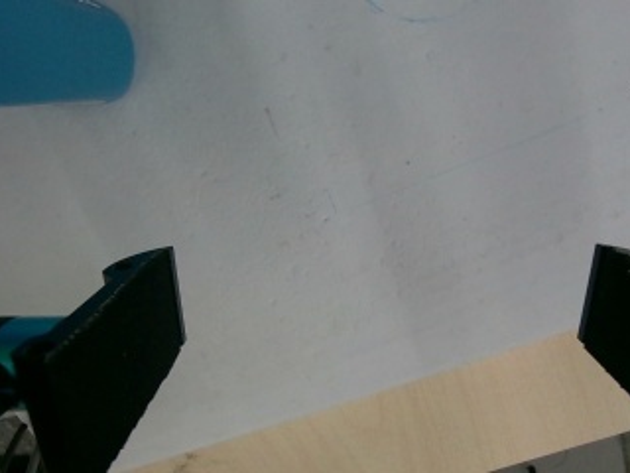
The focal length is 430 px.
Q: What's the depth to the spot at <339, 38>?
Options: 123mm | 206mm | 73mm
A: 206mm
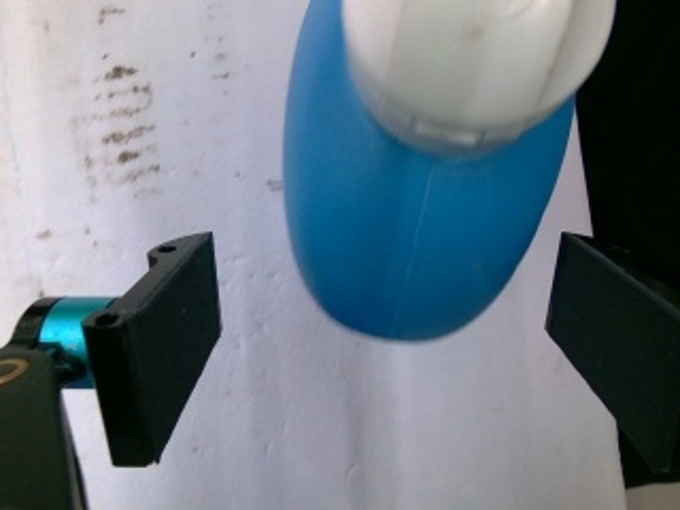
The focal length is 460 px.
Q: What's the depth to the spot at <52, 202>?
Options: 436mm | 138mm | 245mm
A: 245mm
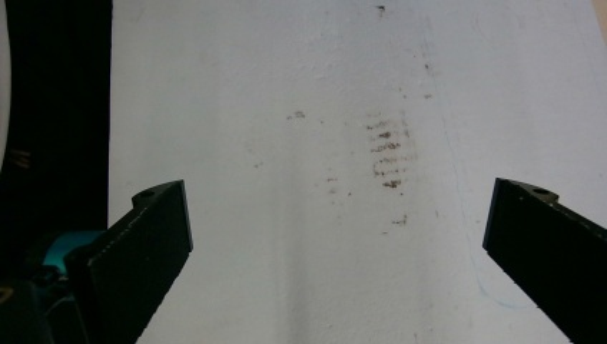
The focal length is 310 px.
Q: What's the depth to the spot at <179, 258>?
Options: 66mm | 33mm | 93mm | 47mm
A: 93mm
